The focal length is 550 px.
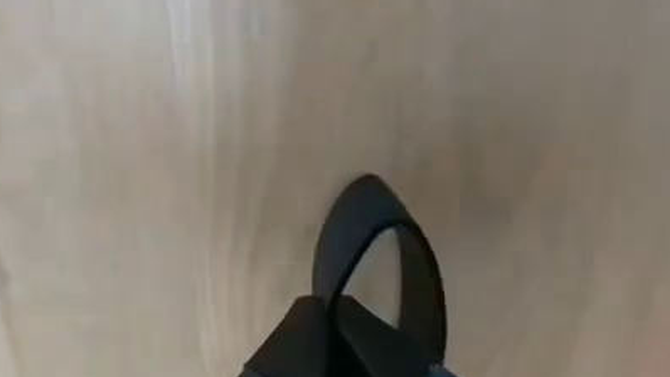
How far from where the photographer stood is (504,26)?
0.11 m

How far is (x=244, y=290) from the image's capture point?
0.13m

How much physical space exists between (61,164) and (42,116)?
0.01m

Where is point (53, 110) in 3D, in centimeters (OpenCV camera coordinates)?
(-5.9, -1.7, 11.0)

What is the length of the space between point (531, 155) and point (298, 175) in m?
0.05

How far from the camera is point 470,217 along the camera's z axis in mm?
125

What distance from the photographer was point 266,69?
4.41 inches

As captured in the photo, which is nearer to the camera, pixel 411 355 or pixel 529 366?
pixel 411 355

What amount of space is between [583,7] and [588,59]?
0.01m

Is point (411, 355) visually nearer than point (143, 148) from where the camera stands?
Yes

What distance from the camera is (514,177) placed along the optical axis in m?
0.12

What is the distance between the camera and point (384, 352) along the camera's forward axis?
0.08m

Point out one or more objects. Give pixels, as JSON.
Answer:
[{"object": "black rubber band", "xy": [381, 265]}]

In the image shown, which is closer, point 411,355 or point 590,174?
point 411,355

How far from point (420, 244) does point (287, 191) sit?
32mm

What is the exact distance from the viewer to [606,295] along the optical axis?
0.13 m

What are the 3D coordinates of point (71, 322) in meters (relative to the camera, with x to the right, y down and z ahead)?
(-0.065, 0.033, 0.125)

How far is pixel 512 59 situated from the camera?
115 mm
